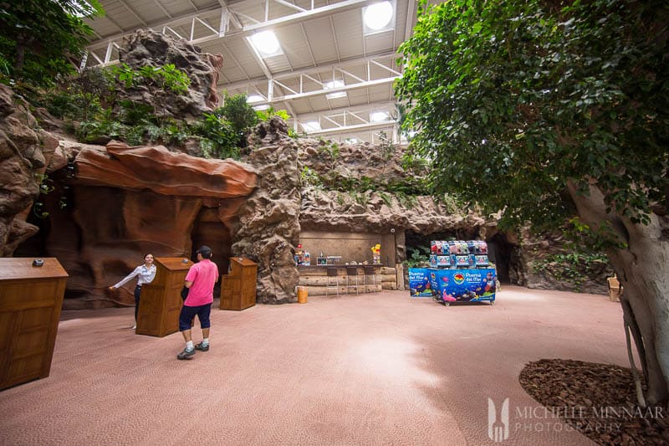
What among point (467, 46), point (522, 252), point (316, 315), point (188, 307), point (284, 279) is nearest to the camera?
point (467, 46)

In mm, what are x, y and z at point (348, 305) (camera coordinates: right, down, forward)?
(442, 2622, 7613)

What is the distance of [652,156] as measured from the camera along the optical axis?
7.24ft

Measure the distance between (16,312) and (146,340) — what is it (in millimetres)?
1869

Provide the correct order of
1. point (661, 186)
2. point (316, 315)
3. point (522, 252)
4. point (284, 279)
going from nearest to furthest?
point (661, 186) < point (316, 315) < point (284, 279) < point (522, 252)

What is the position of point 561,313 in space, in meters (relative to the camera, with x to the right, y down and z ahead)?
(6.25, 2.49, 6.55)

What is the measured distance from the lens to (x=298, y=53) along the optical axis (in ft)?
48.3

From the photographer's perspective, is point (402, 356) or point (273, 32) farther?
point (273, 32)

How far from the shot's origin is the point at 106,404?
7.91 ft

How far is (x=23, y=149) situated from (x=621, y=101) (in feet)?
25.6

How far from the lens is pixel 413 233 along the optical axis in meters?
12.6

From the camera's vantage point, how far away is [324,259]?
966 centimetres

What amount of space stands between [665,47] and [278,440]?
4.35m

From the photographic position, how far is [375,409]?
2.41 metres

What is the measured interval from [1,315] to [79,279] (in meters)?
5.88

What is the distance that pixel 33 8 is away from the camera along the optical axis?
17.8ft

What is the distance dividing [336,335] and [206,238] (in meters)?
7.00

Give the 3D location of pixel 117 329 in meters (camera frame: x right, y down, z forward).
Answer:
(-4.46, 2.18, 4.89)

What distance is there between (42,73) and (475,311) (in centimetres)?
1305

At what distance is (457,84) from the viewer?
255 centimetres

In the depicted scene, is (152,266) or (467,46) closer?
(467,46)

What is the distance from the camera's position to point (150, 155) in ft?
21.2
